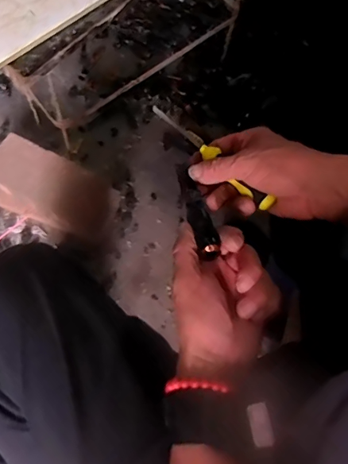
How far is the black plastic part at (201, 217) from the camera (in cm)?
40.9
